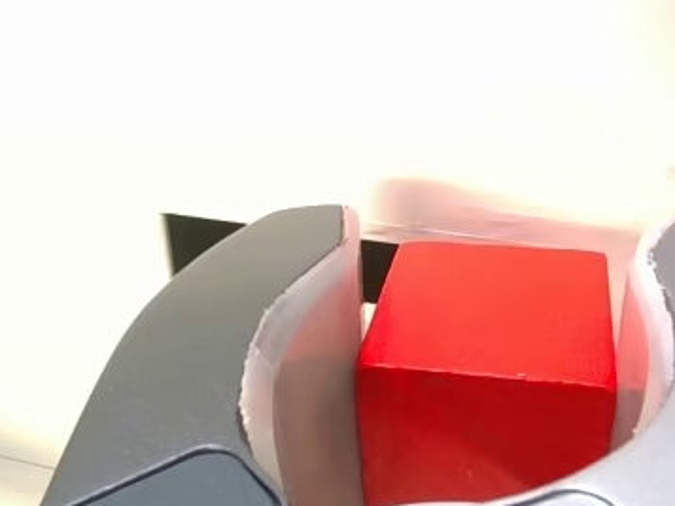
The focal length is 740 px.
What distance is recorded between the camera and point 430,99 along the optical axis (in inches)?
6.21

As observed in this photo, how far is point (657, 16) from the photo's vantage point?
0.14m

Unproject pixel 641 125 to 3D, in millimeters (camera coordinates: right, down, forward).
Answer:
(62, -26, 149)

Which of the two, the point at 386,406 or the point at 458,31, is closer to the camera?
the point at 386,406

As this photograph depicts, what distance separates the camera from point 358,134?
0.17 m

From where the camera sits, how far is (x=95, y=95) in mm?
180

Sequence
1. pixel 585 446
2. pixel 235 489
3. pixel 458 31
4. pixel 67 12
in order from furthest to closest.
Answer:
1. pixel 67 12
2. pixel 458 31
3. pixel 585 446
4. pixel 235 489

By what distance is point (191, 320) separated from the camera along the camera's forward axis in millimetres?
92

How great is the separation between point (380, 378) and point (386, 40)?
7.6 centimetres

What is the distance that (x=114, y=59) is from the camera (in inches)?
6.83

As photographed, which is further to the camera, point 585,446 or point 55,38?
point 55,38

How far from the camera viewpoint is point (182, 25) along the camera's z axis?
165 millimetres

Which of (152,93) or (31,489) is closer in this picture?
(152,93)

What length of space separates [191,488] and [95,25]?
0.431 feet

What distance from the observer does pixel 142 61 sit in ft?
0.56

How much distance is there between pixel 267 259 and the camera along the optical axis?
0.10 metres

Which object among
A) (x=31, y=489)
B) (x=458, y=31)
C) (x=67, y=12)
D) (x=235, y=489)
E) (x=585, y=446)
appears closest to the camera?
(x=235, y=489)

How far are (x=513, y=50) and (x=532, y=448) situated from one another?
0.262 feet

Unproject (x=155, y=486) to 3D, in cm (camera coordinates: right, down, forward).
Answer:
(-1.7, 2.3, 7.1)

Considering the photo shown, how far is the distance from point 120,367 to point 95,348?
146 millimetres

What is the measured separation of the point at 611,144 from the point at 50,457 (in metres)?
0.21

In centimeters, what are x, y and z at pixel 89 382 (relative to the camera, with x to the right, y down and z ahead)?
(-7.7, 4.1, 23.2)

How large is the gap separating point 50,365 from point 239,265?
6.11 inches
